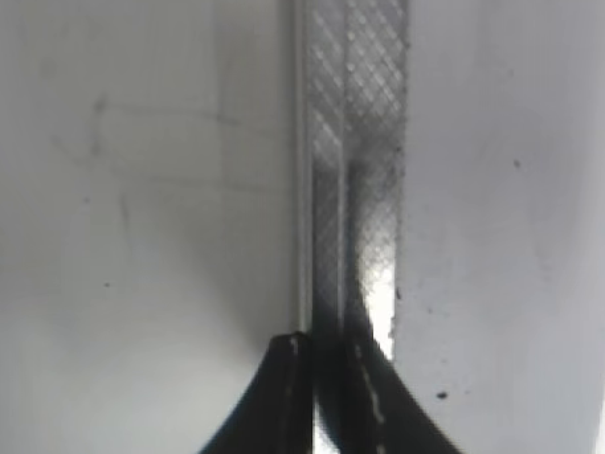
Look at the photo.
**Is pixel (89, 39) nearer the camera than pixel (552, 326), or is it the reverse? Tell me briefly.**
Of pixel (89, 39) and pixel (552, 326), the lower depth value goes to pixel (89, 39).

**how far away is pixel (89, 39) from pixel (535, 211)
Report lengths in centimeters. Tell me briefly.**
The Euclidean distance from pixel (535, 211) to pixel (89, 39) measures 8.4 centimetres.

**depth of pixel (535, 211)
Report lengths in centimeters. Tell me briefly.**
Seen from the camera, pixel (535, 211) lies at a depth of 12.2 centimetres.

